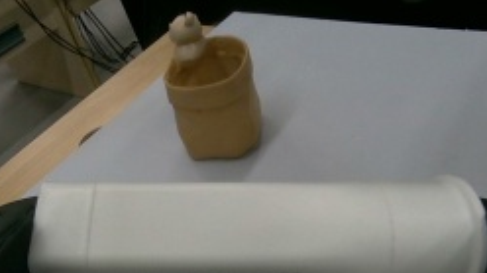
(1) If the white tube near 330,236 is tapped gently on its left side as the camera sees it, so it shifts a bit, are the beige cup near 213,142 and the white tube near 330,236 closer together or further apart afterwards?
Solution: further apart
(2) Dragging a cursor across the photo from the right edge to the left edge, which would it pass first, the beige cup near 213,142 or the white tube near 330,236?
Solution: the white tube
